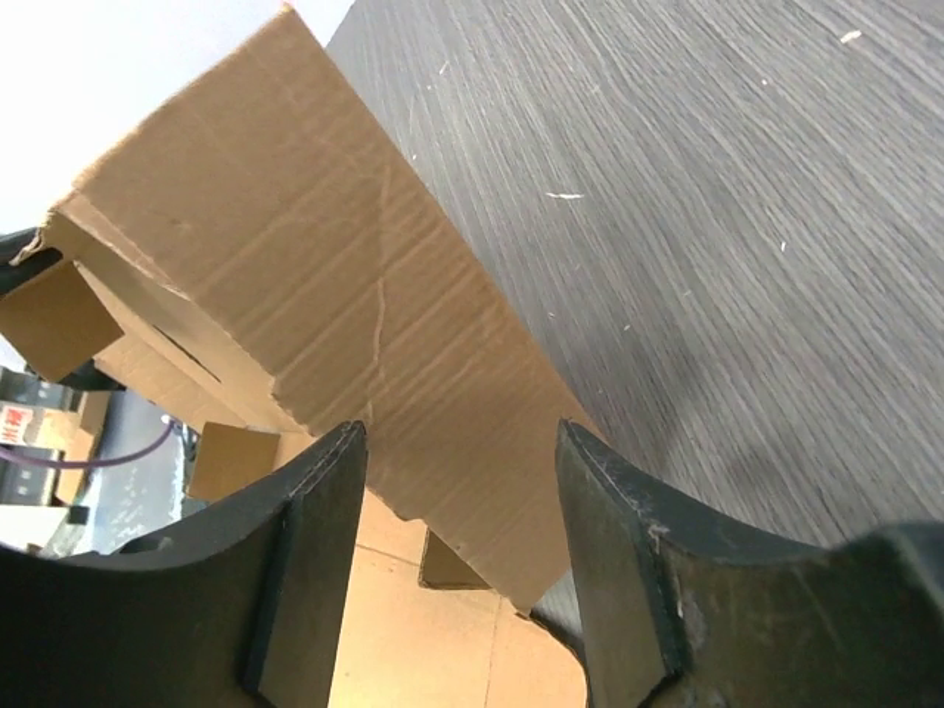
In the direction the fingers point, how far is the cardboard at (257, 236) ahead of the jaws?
16 millimetres
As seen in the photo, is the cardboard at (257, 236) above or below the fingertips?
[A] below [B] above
[B] above
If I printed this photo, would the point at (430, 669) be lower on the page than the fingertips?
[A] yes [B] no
[A] yes
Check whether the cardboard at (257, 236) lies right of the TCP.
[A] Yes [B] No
[B] No
